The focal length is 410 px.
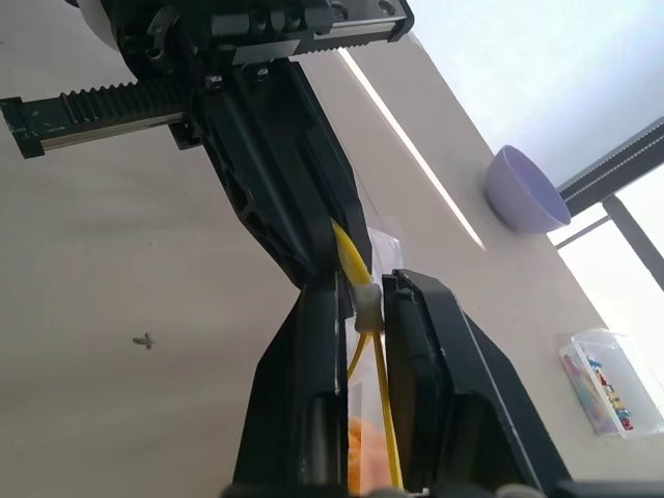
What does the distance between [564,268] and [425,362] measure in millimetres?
634

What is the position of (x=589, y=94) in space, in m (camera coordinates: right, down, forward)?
(0.485, -0.284, 0.748)

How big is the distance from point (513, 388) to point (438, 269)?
322mm

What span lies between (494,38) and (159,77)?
0.89 metres

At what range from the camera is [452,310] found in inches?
2.92

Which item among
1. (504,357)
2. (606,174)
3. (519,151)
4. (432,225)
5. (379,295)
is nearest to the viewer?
(504,357)

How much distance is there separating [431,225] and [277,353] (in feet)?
1.20

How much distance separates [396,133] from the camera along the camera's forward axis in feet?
1.62

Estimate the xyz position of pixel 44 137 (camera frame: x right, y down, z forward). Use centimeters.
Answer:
(-7.9, -3.1, 11.1)

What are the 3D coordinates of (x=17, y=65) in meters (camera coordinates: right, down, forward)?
(-0.169, -0.099, 0.218)

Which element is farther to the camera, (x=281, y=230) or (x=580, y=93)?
(x=580, y=93)

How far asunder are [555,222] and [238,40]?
1.558 feet

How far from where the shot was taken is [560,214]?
1.848ft

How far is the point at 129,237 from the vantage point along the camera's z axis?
20.5 centimetres

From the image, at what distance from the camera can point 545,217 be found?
0.48 metres

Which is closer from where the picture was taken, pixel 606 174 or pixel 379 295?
pixel 379 295

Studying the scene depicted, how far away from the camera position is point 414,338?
0.07 meters

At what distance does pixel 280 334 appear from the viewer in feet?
0.25

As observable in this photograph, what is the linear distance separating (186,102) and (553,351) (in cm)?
44.7

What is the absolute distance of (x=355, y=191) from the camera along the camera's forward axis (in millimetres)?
124

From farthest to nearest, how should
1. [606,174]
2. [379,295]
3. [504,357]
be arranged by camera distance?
1. [606,174]
2. [379,295]
3. [504,357]

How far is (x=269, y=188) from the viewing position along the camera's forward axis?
0.381ft

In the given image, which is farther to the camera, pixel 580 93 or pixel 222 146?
pixel 580 93
